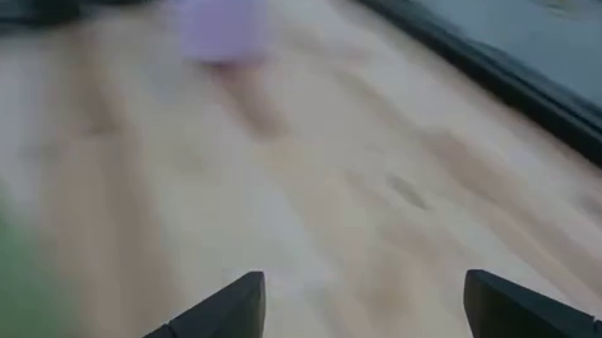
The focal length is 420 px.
**To get my fingers lined up with the lilac mug at (222,19), which way and how far do I move sideways? (in inches) Round it.**
4in to the left

**Along the direction of approach, how far does the lilac mug at (222,19) lie ahead of the tips? (in inches) Round it.**
14in

